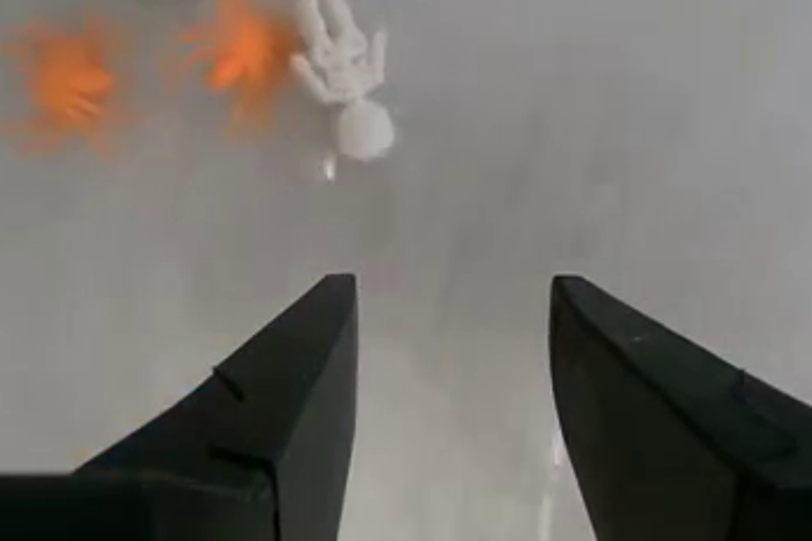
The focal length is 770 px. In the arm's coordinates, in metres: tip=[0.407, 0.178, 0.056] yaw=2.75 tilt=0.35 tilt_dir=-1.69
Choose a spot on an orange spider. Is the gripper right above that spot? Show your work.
Orange spider: at (66, 52)
Spot straight below the gripper: (472, 271)
Gap right in the picture ≈ -0.089 m
Gap up in the picture ≈ 0.047 m
Picture right, in the arm's axes = (cos(yaw), sin(yaw)) = (cos(2.75), sin(2.75)) = (-0.924, 0.382)
Picture up, in the arm's axes = (-sin(yaw), cos(yaw)) = (-0.382, -0.924)
Move = gap right × picture right + gap up × picture up = -0.089 × (-0.924, 0.382) + 0.047 × (-0.382, -0.924) = (0.064, -0.077) m
Target = tip + move = (0.407, 0.178) + (0.064, -0.077) = (0.471, 0.101) m
Length of the move = √(0.064² + (-0.077)²) = 0.100 m
Lined up (within 0.02 m)? 0.100 ≥ 0.02, so no
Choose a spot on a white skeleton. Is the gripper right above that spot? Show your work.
White skeleton: at (342, 64)
Spot straight below the gripper: (472, 271)
Gap right in the picture ≈ -0.028 m
Gap up in the picture ≈ 0.044 m
Picture right, in the arm's axes = (cos(yaw), sin(yaw)) = (cos(2.75), sin(2.75)) = (-0.924, 0.382)
Picture up, in the arm's axes = (-sin(yaw), cos(yaw)) = (-0.382, -0.924)
Move = gap right × picture right + gap up × picture up = -0.028 × (-0.924, 0.382) + 0.044 × (-0.382, -0.924) = (0.009, -0.051) m
Target = tip + move = (0.407, 0.178) + (0.009, -0.051) = (0.416, 0.127) m
Length of the move = √(0.009² + (-0.051)²) = 0.052 m
Lined up (within 0.02 m)? 0.052 ≥ 0.02, so no
